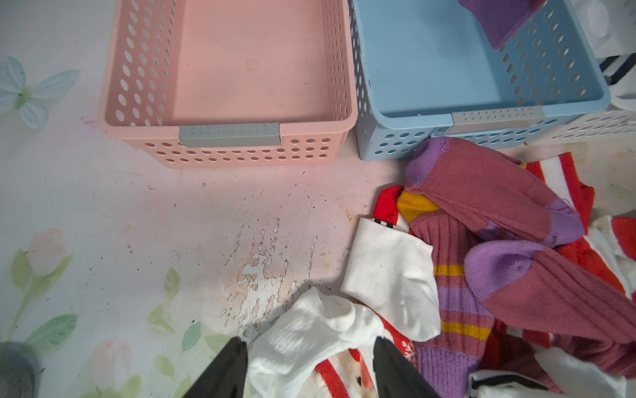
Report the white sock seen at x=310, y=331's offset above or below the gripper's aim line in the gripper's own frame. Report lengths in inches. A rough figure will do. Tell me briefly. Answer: You'd move 3 inches down.
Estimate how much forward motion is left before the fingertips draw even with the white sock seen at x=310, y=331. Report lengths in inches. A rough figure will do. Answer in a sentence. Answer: The gripper's remaining advance to be level with the white sock seen at x=310, y=331 is 3 inches.
